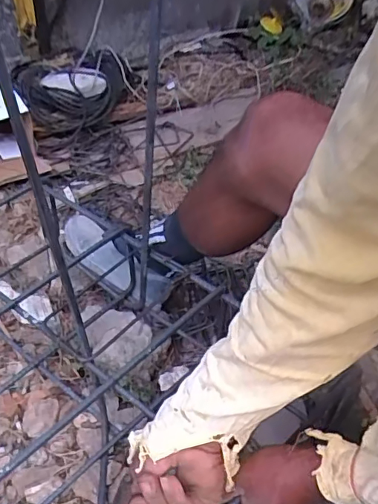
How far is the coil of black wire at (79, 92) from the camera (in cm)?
135.0
